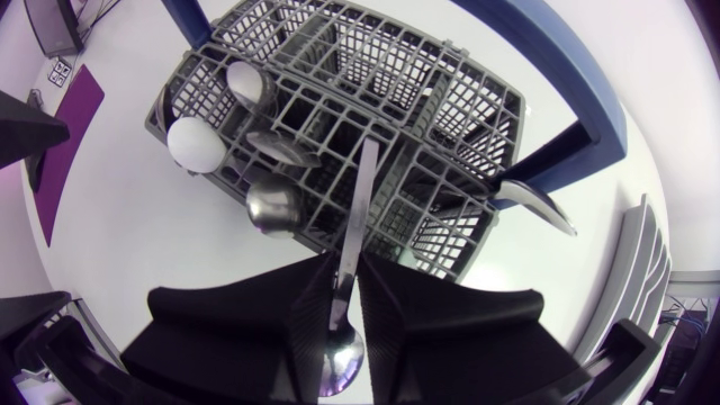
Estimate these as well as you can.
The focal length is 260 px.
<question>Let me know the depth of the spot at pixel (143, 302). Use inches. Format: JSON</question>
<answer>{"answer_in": 8.6}</answer>
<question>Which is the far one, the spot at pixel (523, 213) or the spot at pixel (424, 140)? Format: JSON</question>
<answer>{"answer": "spot at pixel (523, 213)"}</answer>
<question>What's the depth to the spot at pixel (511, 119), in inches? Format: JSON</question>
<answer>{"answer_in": 5.3}</answer>
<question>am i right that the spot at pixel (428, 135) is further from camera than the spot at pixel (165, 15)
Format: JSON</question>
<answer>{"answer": false}</answer>
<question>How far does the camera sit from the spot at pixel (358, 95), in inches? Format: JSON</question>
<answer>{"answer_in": 5.1}</answer>
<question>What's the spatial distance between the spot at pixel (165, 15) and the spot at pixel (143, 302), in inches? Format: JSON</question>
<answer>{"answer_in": 18.5}</answer>
